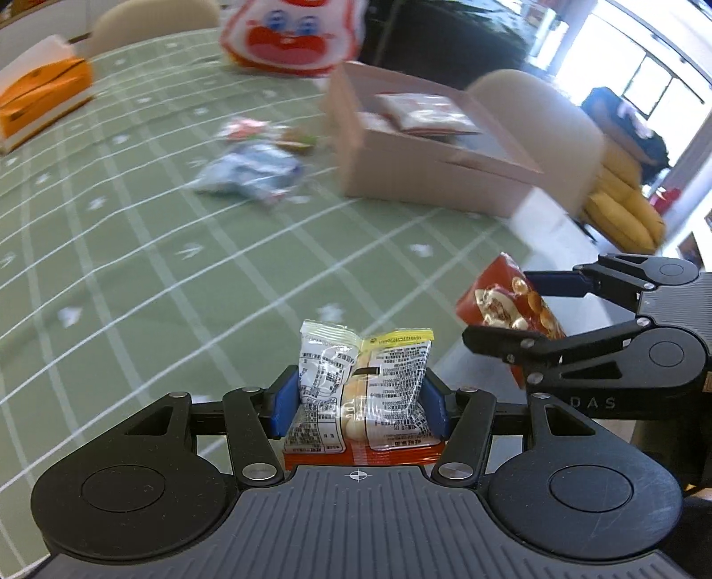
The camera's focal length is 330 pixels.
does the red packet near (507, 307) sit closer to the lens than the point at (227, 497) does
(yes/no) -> no
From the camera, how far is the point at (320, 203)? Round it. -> 27 centimeters
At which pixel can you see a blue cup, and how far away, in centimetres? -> no blue cup visible
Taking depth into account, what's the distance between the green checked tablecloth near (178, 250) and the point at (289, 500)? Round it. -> 20 centimeters
